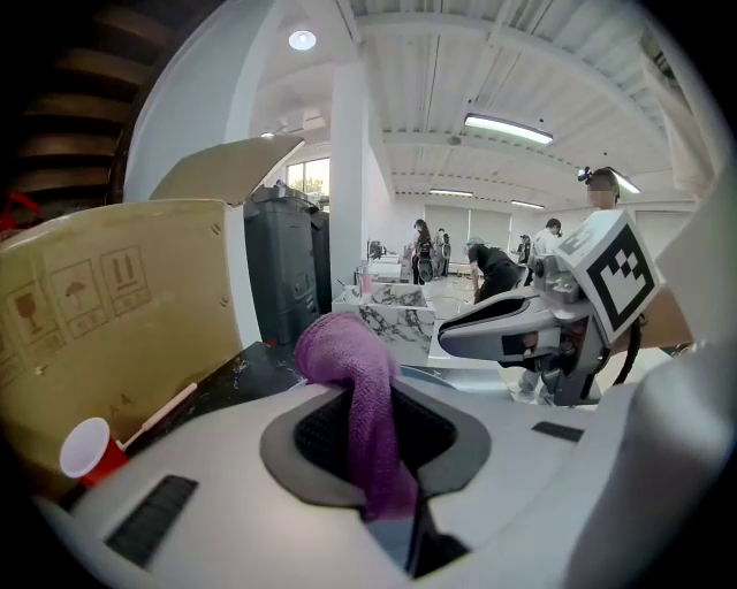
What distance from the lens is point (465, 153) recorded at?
244.6 cm

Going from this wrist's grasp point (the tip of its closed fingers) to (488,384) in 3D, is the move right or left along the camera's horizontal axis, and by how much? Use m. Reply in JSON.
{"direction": "right", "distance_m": 0.186}

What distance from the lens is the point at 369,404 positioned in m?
0.081

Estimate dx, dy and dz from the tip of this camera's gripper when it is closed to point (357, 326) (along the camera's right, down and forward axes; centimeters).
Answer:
(-1.6, -3.2, 0.6)

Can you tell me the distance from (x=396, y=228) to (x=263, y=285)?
4.464m

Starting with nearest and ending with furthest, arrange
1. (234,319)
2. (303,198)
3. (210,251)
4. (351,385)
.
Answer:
(351,385)
(210,251)
(234,319)
(303,198)

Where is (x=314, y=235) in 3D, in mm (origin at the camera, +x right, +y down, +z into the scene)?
(-439, -484, 1329)

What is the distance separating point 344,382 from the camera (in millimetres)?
92

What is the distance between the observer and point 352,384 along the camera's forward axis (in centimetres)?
8.9

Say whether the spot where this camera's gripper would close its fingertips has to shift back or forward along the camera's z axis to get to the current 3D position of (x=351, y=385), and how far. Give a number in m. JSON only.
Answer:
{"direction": "back", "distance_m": 0.020}

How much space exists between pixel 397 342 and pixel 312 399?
72.2 cm

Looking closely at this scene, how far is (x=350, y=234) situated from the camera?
1.177m

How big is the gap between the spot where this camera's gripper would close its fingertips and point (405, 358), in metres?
0.730

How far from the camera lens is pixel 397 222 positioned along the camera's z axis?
15.039 feet

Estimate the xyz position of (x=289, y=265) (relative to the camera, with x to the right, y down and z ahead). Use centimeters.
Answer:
(-39.8, -15.0, 81.8)

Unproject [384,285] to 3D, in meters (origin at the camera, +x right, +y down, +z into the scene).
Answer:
(0.097, -0.061, 1.144)

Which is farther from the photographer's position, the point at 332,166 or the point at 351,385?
the point at 332,166

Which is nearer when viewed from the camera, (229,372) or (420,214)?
(229,372)

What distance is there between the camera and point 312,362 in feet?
0.346

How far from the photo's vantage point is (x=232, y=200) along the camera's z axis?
0.234 meters

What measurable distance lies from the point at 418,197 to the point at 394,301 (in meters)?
4.357

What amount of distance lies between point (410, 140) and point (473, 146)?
101.1 centimetres

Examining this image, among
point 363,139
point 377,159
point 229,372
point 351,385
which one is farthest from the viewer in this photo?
point 377,159

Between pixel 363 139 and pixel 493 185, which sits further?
pixel 493 185

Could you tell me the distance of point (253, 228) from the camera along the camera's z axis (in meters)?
0.659

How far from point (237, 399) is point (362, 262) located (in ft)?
2.949

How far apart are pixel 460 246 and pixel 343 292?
4752mm
